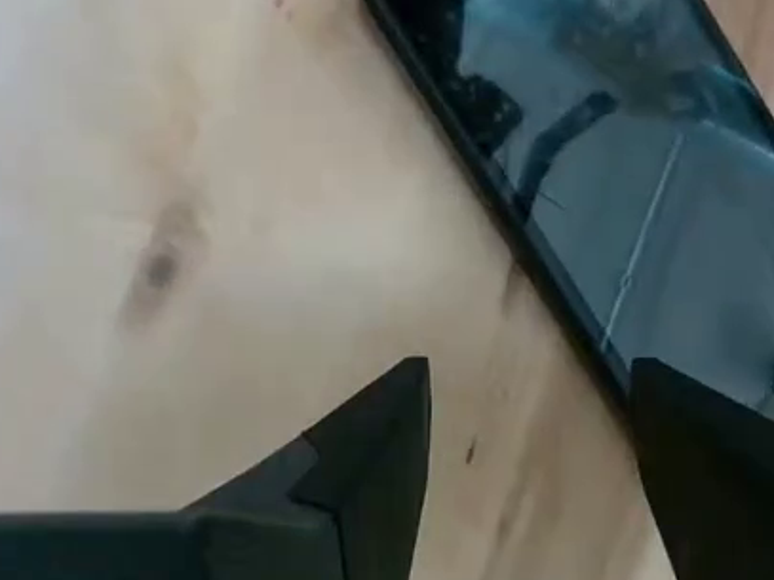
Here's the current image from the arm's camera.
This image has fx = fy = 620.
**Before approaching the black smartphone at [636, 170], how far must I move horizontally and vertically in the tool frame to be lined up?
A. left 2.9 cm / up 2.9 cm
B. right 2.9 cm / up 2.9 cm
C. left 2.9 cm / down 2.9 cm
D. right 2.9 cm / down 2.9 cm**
B. right 2.9 cm / up 2.9 cm

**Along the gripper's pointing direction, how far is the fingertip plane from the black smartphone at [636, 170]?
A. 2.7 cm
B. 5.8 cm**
B. 5.8 cm

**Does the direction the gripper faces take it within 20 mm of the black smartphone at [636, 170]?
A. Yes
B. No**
B. No

